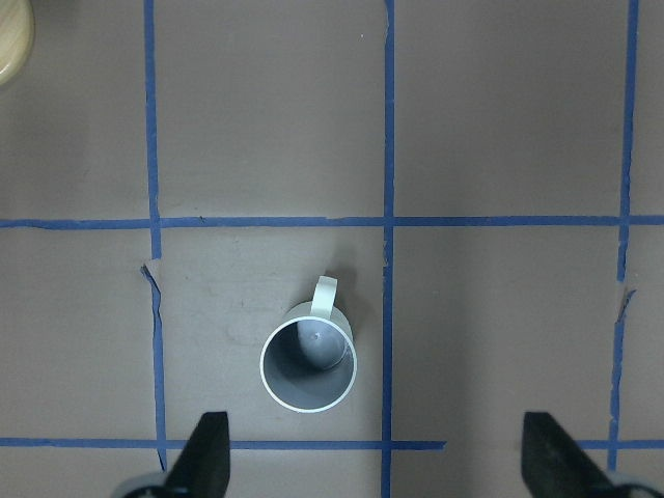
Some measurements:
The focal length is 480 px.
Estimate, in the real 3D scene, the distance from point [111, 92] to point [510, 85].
approx. 40.4 cm
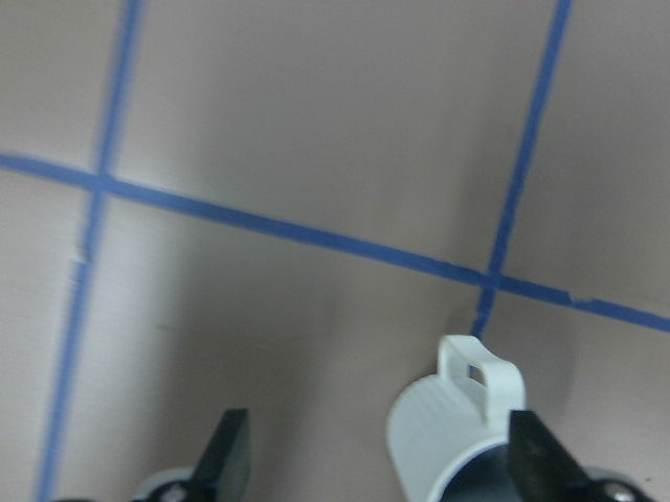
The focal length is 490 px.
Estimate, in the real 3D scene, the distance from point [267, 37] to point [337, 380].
approx. 21.1 cm
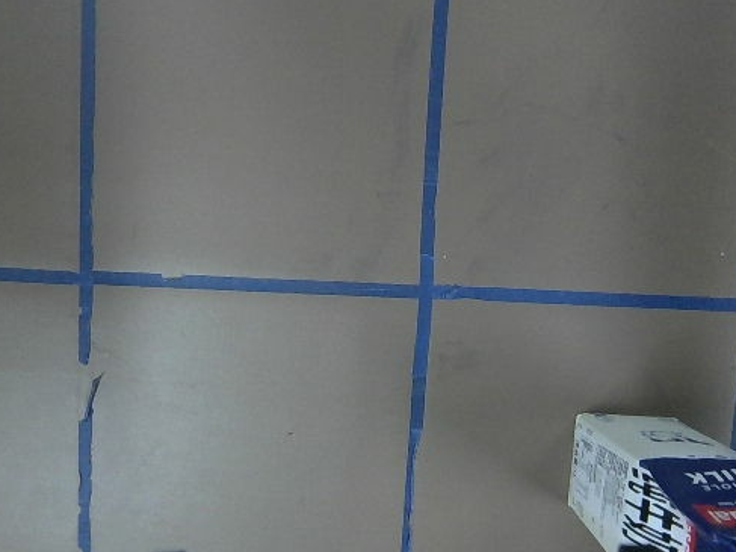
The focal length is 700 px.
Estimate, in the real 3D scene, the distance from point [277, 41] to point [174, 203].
approx. 13.4 cm
